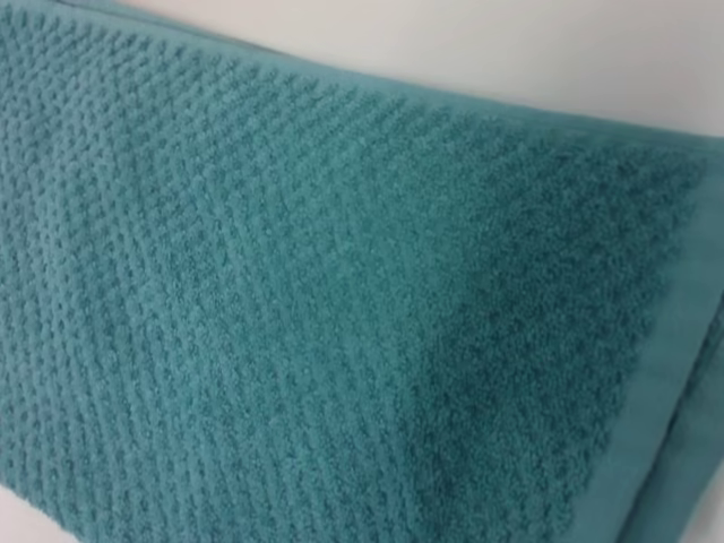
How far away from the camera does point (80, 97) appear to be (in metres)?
0.271

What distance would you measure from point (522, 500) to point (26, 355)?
18.5cm

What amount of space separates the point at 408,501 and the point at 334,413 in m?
0.035

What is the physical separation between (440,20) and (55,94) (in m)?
0.155

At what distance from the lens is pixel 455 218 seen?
216 millimetres

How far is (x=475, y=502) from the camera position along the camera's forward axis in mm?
207

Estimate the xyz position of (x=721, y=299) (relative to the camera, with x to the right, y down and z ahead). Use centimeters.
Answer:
(10.2, 0.9, 19.2)

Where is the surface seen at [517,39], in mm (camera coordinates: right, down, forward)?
(54, -70, 219)

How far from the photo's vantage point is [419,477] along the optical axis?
0.703 ft

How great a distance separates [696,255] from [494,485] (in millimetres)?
86

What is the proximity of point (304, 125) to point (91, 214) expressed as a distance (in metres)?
0.090

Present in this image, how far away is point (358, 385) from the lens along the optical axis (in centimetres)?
22.2

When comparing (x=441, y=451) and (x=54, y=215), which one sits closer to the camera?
(x=441, y=451)

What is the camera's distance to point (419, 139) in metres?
0.222

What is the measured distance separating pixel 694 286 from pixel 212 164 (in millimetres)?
156

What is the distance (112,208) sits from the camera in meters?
0.258

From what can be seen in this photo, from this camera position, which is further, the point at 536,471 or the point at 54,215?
the point at 54,215

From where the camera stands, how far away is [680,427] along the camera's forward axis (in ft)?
0.636

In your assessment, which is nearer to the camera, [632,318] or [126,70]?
[632,318]

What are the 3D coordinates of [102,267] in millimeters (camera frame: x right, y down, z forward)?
(-88, 1, 257)

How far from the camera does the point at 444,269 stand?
0.714 feet
